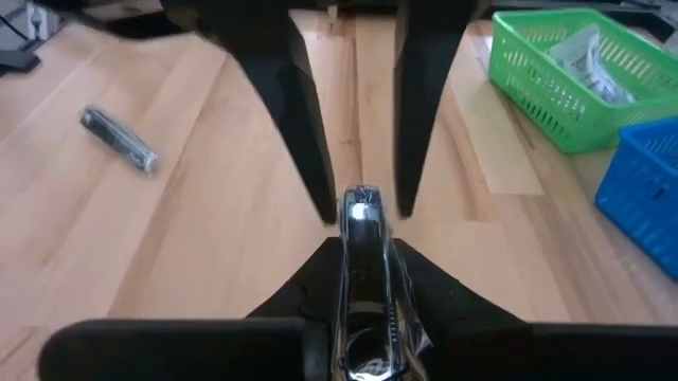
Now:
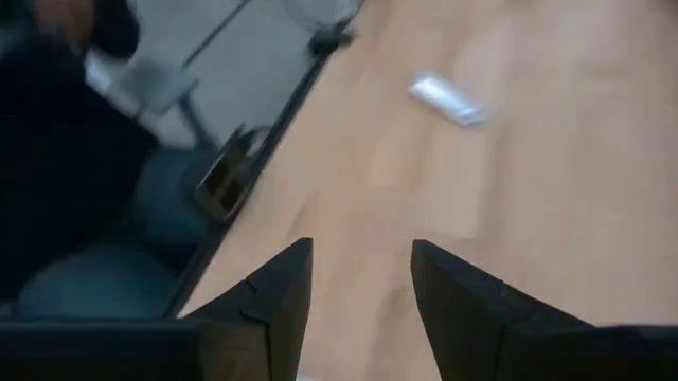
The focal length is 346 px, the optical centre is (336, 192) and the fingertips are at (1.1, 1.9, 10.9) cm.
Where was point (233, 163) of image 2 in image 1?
out of view
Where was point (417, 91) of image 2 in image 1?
[92, 130]
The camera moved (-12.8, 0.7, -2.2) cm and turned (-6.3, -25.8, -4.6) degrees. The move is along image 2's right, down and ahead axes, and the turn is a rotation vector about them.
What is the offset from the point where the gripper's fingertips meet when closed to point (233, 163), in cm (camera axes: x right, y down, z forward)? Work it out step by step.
Same point in image 1: out of view, so can't triangulate
Depth ~ 29.2 cm
Right of the camera = (x - centre x) * depth / focal length = (233 - 336) * 29.2 / 346 = -8.7 cm
Down from the camera = (y - centre y) * depth / focal length = (163 - 192) * 29.2 / 346 = -2.4 cm
From the fingertips = (right, down, depth) - fingertips = (-8.7, -2.4, 29.2) - (1.1, 1.9, 10.9) = (-9.8, -4.3, 18.3) cm
Between the fingers? no
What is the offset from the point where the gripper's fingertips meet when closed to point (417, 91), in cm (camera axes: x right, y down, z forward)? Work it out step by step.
Same point in image 1: (92, 130)
Lens distortion: small
Without the rotation = (92, 130) rotated by (6.3, 25.8, 4.6) degrees = (282, 93)
Disparity in x = 282 - 417 = -135 px
Pixels from centre = 282 - 336 = -54 px
Depth = (focal length * move right - pixels from centre * move ahead) / disparity = (346 * (-12.8) - (-54) * (-2.2)) / (-135) = (-4428.8 - 118.8) / (-135) = -4547.6 / (-135) = 33.7 cm
Right of the camera = (x - centre x) * depth / focal length = (417 - 336) * 33.7 / 346 = 7.9 cm
Down from the camera = (y - centre y) * depth / focal length = (91 - 192) * 33.7 / 346 = -9.8 cm
From the fingertips = (right, down, depth) - fingertips = (7.9, -9.8, 33.7) - (1.1, 1.9, 10.9) = (6.8, -11.7, 22.8) cm
Between the fingers? no
